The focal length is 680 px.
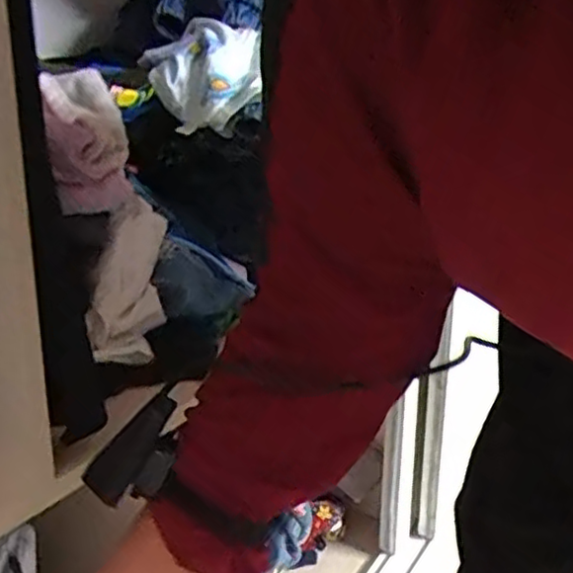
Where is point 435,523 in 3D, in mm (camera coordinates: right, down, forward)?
(232, 369, 1052)

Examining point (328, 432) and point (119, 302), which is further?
point (119, 302)

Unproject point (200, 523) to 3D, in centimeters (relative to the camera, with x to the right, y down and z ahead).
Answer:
(-5.1, 13.9, 39.7)

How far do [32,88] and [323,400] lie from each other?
26.6 cm

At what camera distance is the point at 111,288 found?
2.034ft

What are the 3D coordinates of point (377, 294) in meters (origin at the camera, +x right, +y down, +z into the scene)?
(0.045, 0.004, 0.332)

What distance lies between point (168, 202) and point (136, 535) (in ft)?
1.557

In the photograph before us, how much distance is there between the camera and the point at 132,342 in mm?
633

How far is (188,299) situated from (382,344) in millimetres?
354

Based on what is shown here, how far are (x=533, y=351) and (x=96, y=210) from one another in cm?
38.4

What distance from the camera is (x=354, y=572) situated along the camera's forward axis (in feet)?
3.304

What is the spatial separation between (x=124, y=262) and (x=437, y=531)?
27.33 inches

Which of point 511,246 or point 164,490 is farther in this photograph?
point 164,490

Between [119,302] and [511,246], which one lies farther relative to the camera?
[119,302]

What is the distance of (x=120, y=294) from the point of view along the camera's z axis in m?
0.626

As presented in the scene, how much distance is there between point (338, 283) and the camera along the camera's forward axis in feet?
1.086

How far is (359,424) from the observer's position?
15.90 inches

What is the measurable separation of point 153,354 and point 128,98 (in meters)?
0.307

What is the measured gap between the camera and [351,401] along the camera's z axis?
389 millimetres

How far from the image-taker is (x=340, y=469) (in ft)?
1.351

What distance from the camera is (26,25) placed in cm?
41.2

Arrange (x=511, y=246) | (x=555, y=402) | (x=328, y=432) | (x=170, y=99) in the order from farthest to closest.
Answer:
(x=170, y=99) → (x=555, y=402) → (x=328, y=432) → (x=511, y=246)

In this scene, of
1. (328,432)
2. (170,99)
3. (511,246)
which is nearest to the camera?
(511,246)
